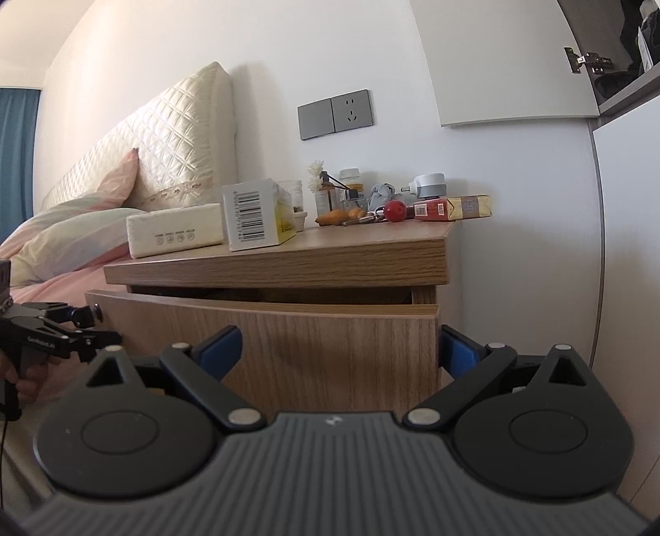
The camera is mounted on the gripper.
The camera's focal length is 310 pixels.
The spot at (x=226, y=238) and the spot at (x=329, y=278): distance? Report lengths in m. Roughly is fine.
~0.30 m
Depth of the spot at (x=578, y=314) from the viewer? Report lengths in m. Roughly is fine.
~0.50 m
Find the depth of the spot at (x=179, y=49). Report lengths in m. Roughly is fine.
~0.78 m
Distance, the spot at (x=578, y=314) to the spot at (x=120, y=332)? Report lengths in m. Roughly is fine.
~0.78 m
How far from the spot at (x=110, y=195) is the spot at (x=314, y=387)? Report lengths in m. Roughly is fine.
~0.81 m
